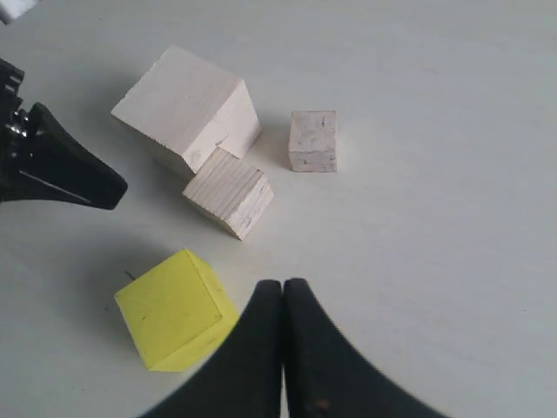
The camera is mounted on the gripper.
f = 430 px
[request] What width must the gripper clear to close on the small pale wooden cube seen at (x=312, y=145)? I need it in inches. Format: JSON
[reply] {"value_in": 1.5}
[request] depth from camera for the large pale wooden cube seen at (x=192, y=108)
I need it in inches. Format: JSON
[reply] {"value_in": 13.3}
[request] Which has the larger distance to the camera, the small pale wooden cube seen at (x=312, y=145) or the yellow cube seen at (x=178, y=313)? Format: JSON
[reply] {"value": "small pale wooden cube"}
